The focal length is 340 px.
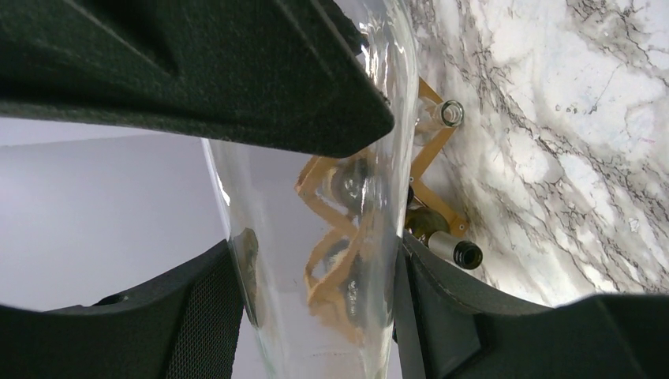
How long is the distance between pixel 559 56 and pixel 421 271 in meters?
0.32

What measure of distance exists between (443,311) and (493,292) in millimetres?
14

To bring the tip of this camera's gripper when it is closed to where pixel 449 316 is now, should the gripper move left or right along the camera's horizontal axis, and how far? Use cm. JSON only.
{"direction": "right", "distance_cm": 3.2}

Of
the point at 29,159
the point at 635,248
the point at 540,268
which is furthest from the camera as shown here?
the point at 29,159

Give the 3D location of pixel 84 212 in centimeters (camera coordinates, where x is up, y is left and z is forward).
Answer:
(-3.7, 51.8, 69.0)

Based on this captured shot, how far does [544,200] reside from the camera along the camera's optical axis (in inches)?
13.69

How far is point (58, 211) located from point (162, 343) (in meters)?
0.81

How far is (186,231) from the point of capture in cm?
69.9

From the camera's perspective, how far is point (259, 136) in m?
0.06

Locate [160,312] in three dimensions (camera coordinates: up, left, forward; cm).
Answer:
(-2.4, 3.6, 6.9)

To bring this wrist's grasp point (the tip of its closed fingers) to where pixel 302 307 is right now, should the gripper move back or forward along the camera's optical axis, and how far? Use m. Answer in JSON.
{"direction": "back", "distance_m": 0.033}

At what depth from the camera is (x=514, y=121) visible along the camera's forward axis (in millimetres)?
376

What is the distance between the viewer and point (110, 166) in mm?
750

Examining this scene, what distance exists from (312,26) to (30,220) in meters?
0.86

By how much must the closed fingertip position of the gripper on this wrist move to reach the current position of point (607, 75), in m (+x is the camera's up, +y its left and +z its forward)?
(0.114, -0.224, 0.122)

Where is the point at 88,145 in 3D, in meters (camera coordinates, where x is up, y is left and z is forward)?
(0.109, 0.565, 0.768)

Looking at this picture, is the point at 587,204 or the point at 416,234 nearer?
the point at 587,204

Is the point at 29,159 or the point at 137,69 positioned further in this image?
the point at 29,159

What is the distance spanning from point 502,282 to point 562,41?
0.917 ft

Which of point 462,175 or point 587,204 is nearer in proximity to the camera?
point 587,204

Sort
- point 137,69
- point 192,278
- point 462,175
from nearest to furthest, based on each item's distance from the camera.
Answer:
point 137,69 < point 192,278 < point 462,175

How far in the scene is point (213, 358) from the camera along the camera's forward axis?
0.10 metres

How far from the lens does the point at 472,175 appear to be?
1.525 feet

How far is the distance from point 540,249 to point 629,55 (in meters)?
0.20

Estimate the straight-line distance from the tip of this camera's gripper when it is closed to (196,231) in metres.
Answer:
0.62

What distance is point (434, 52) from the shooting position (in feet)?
1.73

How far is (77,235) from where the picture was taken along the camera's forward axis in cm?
66.4
